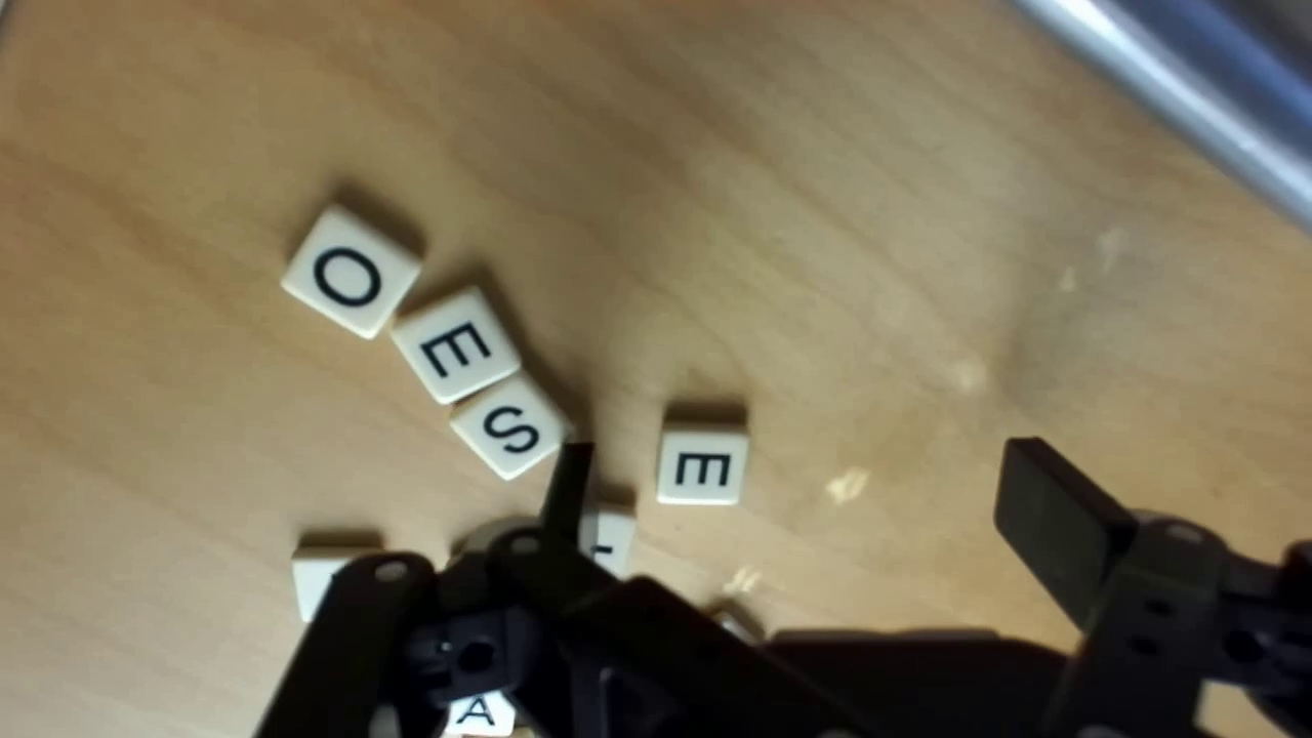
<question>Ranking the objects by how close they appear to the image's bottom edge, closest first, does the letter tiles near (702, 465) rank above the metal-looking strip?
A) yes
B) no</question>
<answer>A) yes</answer>
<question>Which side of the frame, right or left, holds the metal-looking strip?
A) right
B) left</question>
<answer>A) right</answer>
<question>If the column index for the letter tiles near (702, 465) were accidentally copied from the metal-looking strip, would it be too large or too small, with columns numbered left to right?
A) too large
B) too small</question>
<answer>A) too large</answer>
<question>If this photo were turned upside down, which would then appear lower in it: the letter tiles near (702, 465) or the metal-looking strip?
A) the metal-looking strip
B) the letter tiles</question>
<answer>A) the metal-looking strip</answer>
